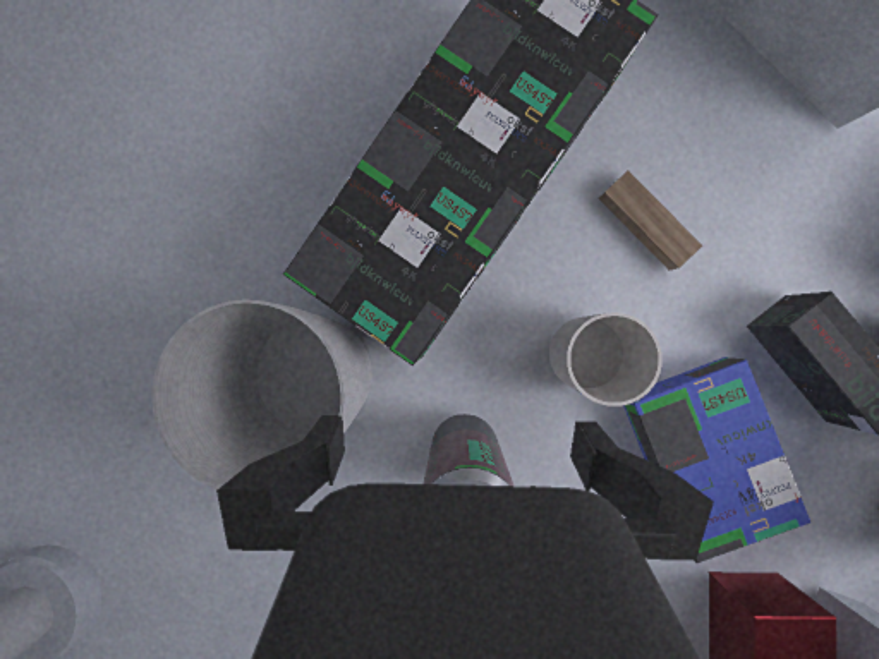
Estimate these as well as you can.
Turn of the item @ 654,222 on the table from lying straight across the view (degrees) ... 46
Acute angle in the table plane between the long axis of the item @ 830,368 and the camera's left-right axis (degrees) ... 51
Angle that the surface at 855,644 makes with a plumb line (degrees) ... 0
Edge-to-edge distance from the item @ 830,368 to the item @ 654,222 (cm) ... 7.2
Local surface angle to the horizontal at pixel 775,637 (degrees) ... 0
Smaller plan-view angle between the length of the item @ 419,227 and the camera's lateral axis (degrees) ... 55
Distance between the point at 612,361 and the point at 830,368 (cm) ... 13.8
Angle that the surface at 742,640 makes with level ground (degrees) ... 90
